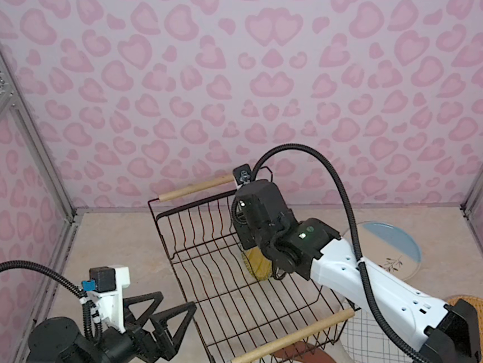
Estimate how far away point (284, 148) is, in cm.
67.6
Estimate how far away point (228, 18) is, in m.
0.878
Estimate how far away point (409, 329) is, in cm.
52.3
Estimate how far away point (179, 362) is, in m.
0.929
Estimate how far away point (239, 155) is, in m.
1.130
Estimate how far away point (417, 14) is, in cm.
87.1
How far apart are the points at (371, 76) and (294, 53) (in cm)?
18.8
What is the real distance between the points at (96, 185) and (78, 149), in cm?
13.0
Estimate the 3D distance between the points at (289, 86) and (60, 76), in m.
0.525
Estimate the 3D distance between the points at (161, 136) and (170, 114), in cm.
7.2
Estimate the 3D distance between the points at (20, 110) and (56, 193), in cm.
26.5
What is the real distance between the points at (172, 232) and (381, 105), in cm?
60.0
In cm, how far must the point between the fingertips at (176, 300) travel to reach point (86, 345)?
16.4
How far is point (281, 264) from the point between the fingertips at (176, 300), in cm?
17.8
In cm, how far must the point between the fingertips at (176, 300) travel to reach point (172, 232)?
40.4
